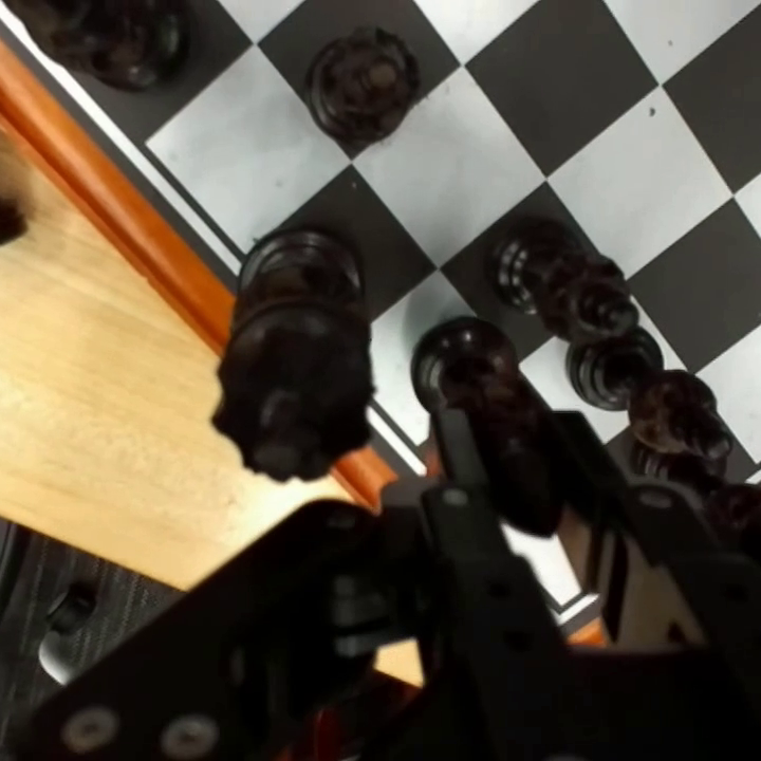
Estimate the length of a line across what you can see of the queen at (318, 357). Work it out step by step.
Actual span ≈ 2.5 cm
Edge pixels: (225, 347), (371, 363)
Apparent span = sqrt((371 - 225)^2 + (363 - 347)^2) = 147 px
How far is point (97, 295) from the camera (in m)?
0.243
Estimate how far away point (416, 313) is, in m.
0.232
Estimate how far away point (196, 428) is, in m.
0.259
